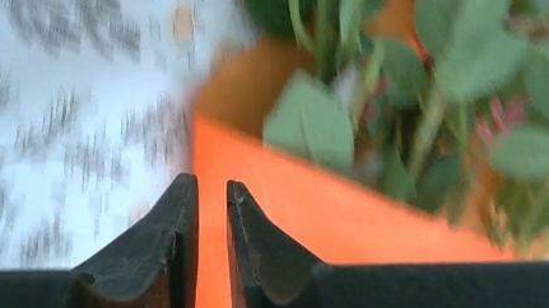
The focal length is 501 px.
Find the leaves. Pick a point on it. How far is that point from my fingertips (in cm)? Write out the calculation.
Where the fingertips would meet: pixel (211, 187), depth ≈ 14.9 cm
Leaves: pixel (314, 118), depth ≈ 18.3 cm
Ahead = object depth - fingertip depth = 18.3 - 14.9 = 3.4 cm
Right of the fingertips ≈ 3.8 cm
Down from the fingertips ≈ -2.1 cm
Straight-line distance = sqrt(ahead^2 + right^2 + down^2) = sqrt(3.4^2 + 3.8^2 + (-2.1)^2) = 5.5 cm
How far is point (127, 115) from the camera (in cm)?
17.6
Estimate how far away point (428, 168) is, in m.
0.24
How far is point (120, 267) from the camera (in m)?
0.08
